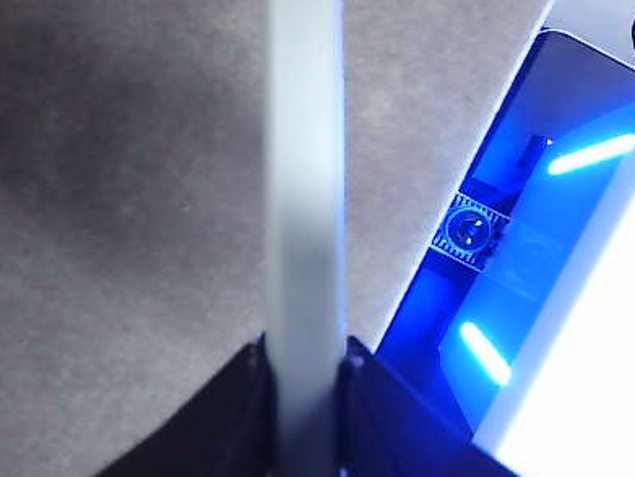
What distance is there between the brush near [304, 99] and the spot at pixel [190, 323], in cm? About 14.2 cm, straight-line.
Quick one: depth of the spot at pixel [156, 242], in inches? 9.1 in, roughly.
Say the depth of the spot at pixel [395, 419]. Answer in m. That's 0.099 m.
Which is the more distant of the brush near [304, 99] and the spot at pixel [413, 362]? It would be the spot at pixel [413, 362].
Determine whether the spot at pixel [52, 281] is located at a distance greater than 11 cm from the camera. Yes
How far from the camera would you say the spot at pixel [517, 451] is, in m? Around 0.247 m.
